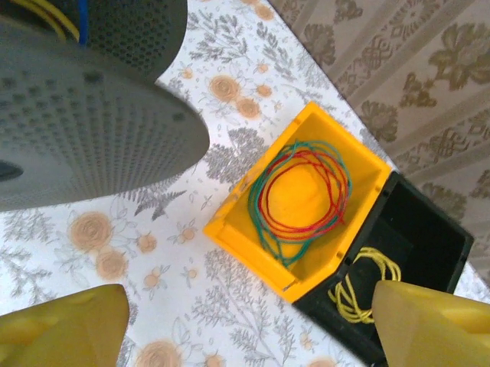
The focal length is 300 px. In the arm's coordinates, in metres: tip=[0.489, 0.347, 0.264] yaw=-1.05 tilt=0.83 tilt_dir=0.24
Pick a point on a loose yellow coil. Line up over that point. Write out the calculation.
Loose yellow coil: pixel (364, 283)
Where the gripper would land: (182, 293)
Gap right in the image ≈ 0.215 m
Gap up in the image ≈ 0.008 m
Image right, in the arm's axes = (cos(yaw), sin(yaw)) = (cos(-1.05), sin(-1.05)) = (0.498, -0.867)
Image up, in the arm's axes = (-sin(yaw), cos(yaw)) = (0.867, 0.498)
Move = gap right · image right + gap up · image up = 0.215 · (0.498, -0.867) + 0.008 · (0.867, 0.498) = (0.114, -0.182) m
New position = tip + move = (0.489, 0.347) + (0.114, -0.182) = (0.603, 0.165) m
Distance to move = √(0.114² + (-0.182)²) = 0.215 m
Lined up before moving (within 0.02 m)? 0.215 ≥ 0.02, so no
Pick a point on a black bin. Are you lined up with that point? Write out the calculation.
Black bin: pixel (429, 229)
Where the gripper would land: (182, 293)
Gap right in the image ≈ 0.283 m
Gap up in the image ≈ 0.067 m
Image right, in the arm's axes = (cos(yaw), sin(yaw)) = (cos(-1.05), sin(-1.05)) = (0.498, -0.867)
Image up, in the arm's axes = (-sin(yaw), cos(yaw)) = (0.867, 0.498)
Move = gap right · image right + gap up · image up = 0.283 · (0.498, -0.867) + 0.067 · (0.867, 0.498) = (0.199, -0.212) m
New position = tip + move = (0.489, 0.347) + (0.199, -0.212) = (0.688, 0.135) m
Distance to move = √(0.199² + (-0.212)²) = 0.291 m
Lined up (within 0.02 m)? 0.291 ≥ 0.02, so no
